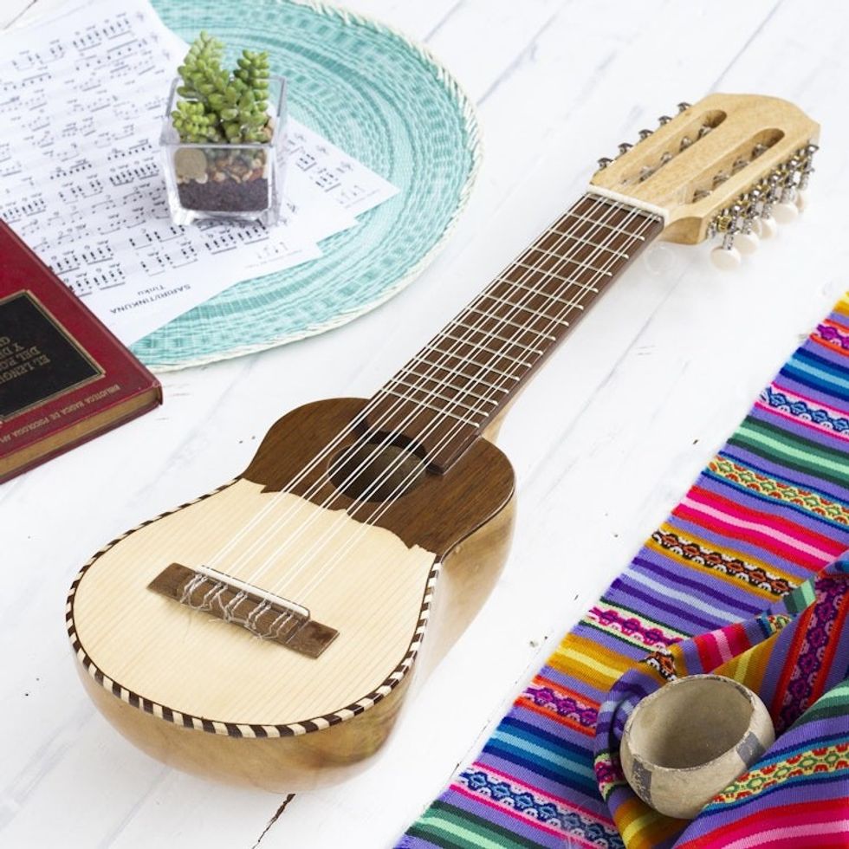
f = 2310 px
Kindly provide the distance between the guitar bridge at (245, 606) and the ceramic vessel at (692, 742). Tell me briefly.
0.27 metres

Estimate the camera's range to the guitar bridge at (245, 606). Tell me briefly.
Depth: 1.31 metres.

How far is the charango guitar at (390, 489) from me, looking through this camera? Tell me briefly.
1.40 metres.

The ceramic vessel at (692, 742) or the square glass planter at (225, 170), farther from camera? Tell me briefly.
The more distant is the square glass planter.

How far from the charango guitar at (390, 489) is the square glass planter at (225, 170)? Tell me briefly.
Roughly 0.35 metres in a straight line.

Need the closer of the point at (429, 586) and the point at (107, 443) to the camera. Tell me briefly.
Closer: the point at (429, 586)

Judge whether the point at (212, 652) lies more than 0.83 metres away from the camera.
Yes.

